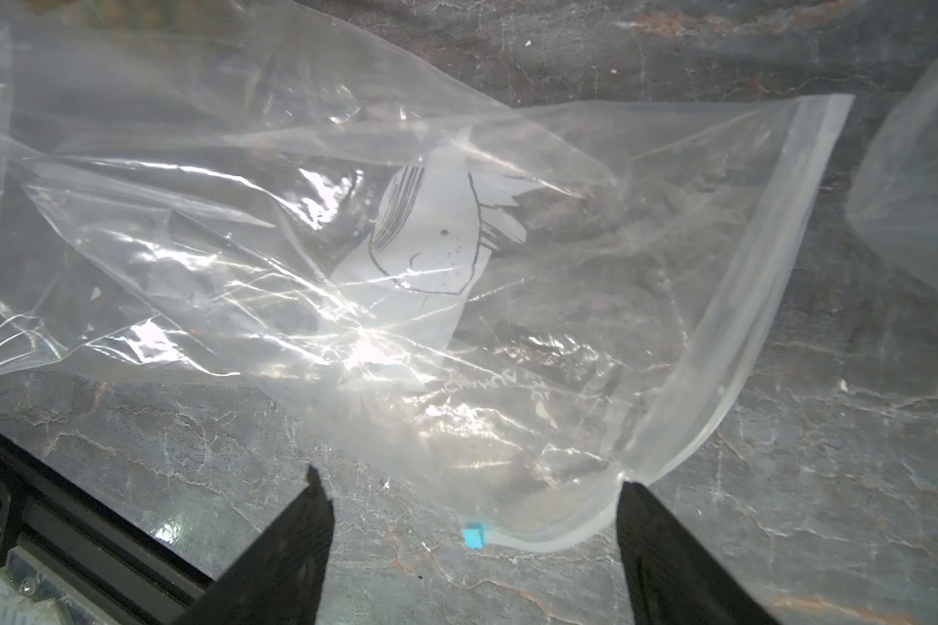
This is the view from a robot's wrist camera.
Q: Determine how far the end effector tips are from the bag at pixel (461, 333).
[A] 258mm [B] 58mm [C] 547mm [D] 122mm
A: [D]
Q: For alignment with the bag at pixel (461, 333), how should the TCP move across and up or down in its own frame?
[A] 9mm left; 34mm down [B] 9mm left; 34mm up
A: [A]
